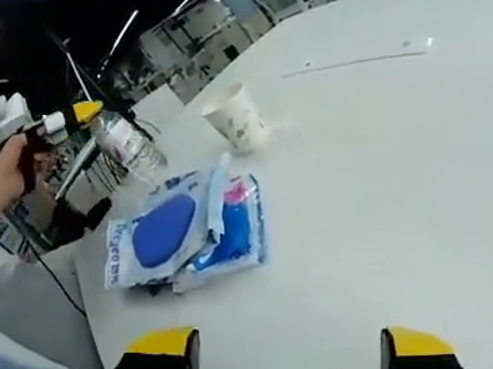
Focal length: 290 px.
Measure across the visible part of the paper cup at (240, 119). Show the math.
Physical span ≈ 5.4 cm
Endpoints: (222, 134), (255, 109)
Span in pixels = √((255 - 222)² + (134 - 109)²) = 41 px
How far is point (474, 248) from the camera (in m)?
0.151
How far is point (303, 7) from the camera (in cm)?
234.1
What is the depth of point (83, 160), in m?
0.620
